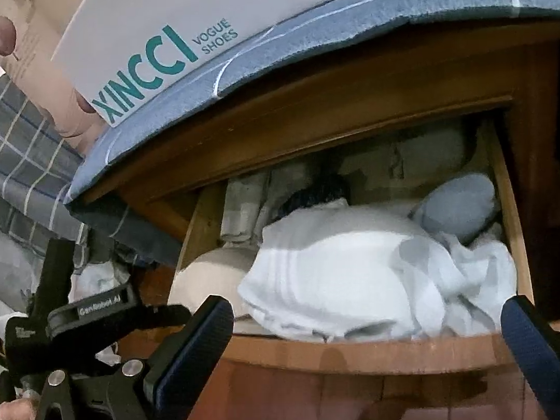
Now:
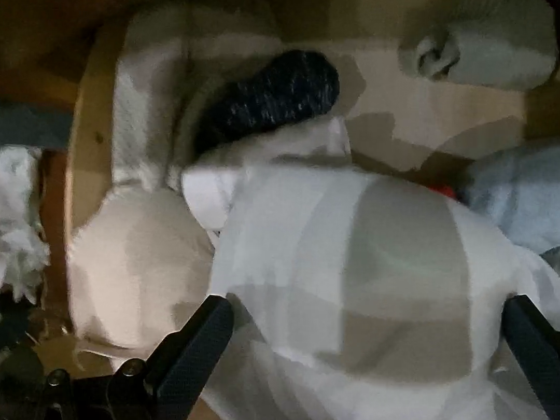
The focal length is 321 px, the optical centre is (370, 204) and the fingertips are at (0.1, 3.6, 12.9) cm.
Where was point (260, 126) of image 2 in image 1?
[304, 206]
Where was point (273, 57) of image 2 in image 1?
[314, 181]
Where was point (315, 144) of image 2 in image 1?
[328, 207]
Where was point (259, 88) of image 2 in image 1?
[306, 192]
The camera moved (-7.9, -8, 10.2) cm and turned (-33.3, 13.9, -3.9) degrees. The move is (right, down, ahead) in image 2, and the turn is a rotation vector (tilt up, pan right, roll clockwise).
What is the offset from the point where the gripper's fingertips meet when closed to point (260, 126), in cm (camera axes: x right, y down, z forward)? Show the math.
Same point in image 1: (304, 206)
Lens distortion: too large to triangulate
Estimated depth ≈ 16.0 cm
Right of the camera ≈ -5.9 cm
Down from the camera ≈ -4.2 cm
From the fingertips = (right, down, depth) − fingertips = (-5.9, -4.2, 16.0) − (0.1, 3.6, 12.9) = (-6.0, -7.8, 3.1) cm
Is that point where the fingertips would close? no
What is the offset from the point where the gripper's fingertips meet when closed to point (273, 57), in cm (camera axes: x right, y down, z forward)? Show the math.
Same point in image 1: (314, 181)
Lens distortion: too large to triangulate
Estimated depth ≈ 17.7 cm
Right of the camera ≈ -6.0 cm
Down from the camera ≈ -9.1 cm
From the fingertips = (right, down, depth) − fingertips = (-6.0, -9.1, 17.7) − (0.1, 3.6, 12.9) = (-6.1, -12.7, 4.8) cm
Is that point where the fingertips would close? no
